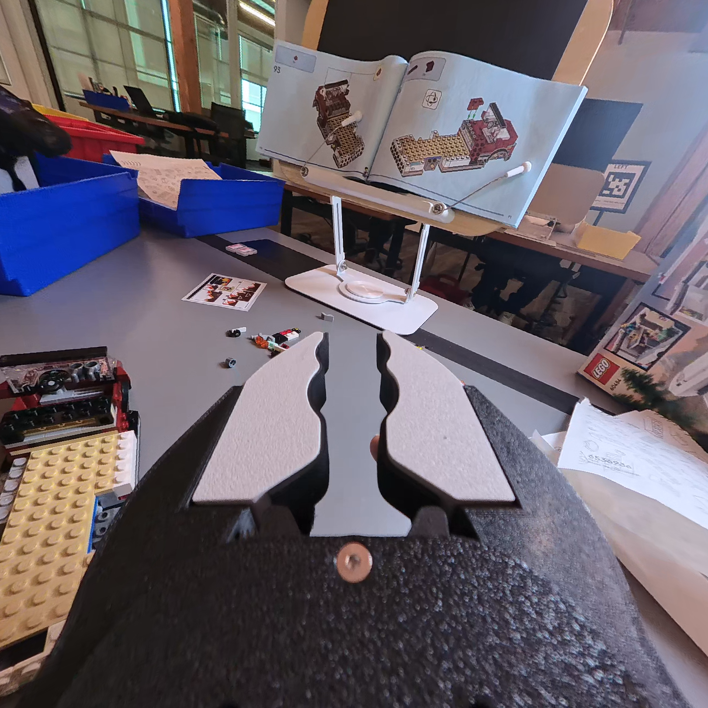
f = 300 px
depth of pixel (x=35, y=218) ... 31 centimeters
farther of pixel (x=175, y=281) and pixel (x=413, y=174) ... pixel (x=175, y=281)
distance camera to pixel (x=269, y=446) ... 7 centimeters
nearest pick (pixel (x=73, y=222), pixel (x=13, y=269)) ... pixel (x=13, y=269)
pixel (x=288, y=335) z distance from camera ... 35 centimeters
